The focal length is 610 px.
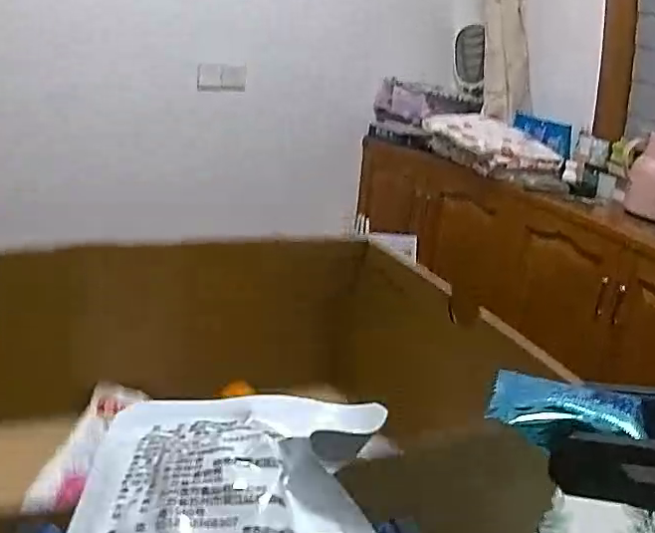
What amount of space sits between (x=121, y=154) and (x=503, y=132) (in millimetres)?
1255

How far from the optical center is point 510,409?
0.563 feet

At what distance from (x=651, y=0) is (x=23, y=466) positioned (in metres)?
2.166

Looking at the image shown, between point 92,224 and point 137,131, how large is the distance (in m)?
0.350

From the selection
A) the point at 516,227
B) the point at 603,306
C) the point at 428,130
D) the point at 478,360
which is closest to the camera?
the point at 478,360

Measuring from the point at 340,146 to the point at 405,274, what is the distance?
197.1 cm

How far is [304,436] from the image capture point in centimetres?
12.6

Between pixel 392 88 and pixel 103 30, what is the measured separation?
3.463 feet

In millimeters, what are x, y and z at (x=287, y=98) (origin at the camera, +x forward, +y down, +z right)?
(2155, -609, -129)

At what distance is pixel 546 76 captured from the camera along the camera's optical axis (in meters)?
2.051

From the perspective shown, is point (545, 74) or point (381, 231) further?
point (381, 231)

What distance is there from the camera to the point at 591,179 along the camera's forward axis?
1799mm

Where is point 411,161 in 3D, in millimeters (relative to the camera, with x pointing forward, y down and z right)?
(2155, -375, 304)

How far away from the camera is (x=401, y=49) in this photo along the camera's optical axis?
7.611 feet

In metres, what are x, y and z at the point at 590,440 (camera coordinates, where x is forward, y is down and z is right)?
(0.154, 0.044, 0.074)

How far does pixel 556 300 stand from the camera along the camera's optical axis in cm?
164.5

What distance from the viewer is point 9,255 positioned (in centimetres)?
34.9

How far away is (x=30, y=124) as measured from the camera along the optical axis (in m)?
1.707

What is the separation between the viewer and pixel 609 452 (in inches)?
5.91

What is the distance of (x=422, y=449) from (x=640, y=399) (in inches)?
3.37

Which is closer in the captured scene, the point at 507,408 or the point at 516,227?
the point at 507,408

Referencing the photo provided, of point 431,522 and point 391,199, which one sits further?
point 391,199

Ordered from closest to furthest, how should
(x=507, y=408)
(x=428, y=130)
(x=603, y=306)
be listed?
1. (x=507, y=408)
2. (x=603, y=306)
3. (x=428, y=130)
